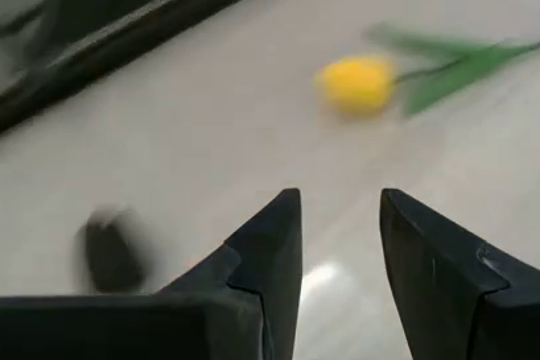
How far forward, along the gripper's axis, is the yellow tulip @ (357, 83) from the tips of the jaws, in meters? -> 0.168 m
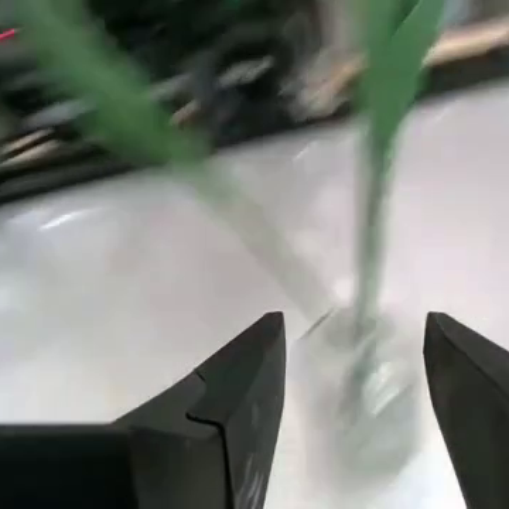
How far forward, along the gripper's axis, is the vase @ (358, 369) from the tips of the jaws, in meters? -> 0.174 m
